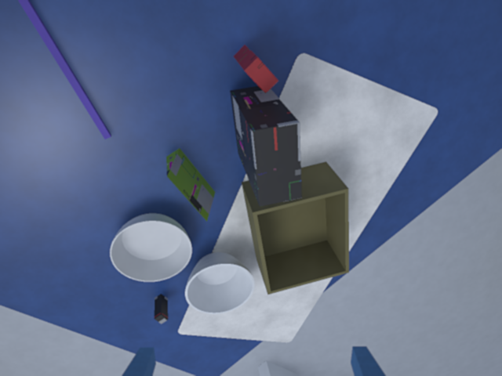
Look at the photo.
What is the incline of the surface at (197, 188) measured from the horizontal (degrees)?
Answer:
~68°
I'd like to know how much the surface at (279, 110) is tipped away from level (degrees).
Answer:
~90°
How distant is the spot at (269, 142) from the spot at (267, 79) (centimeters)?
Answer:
~8.8 centimetres
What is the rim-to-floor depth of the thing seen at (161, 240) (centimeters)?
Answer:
~3.8 centimetres
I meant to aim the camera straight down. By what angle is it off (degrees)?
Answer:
~34°
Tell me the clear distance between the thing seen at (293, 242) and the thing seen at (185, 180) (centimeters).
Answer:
~4.5 centimetres
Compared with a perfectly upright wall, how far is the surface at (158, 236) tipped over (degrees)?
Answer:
~90°
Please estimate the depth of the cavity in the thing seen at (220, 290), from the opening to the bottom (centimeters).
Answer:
~5.1 centimetres
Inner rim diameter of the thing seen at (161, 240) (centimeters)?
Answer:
~12.3 centimetres
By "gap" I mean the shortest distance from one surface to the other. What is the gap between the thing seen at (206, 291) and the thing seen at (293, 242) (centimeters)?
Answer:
~1.6 centimetres
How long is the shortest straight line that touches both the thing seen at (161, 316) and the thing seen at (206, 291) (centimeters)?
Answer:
~5.3 centimetres
